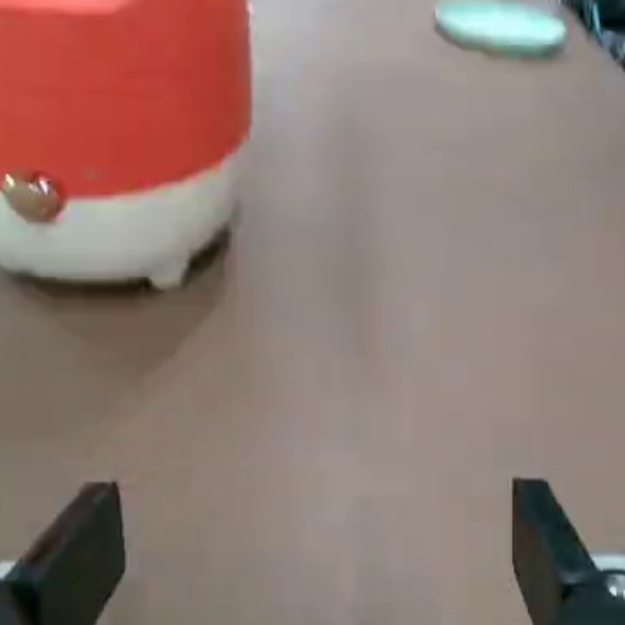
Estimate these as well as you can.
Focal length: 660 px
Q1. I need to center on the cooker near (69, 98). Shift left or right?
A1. left

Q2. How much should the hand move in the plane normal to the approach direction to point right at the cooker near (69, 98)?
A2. left 12.5 centimeters; up 10.8 centimeters

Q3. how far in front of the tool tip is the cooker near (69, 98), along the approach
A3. about 15.9 centimeters

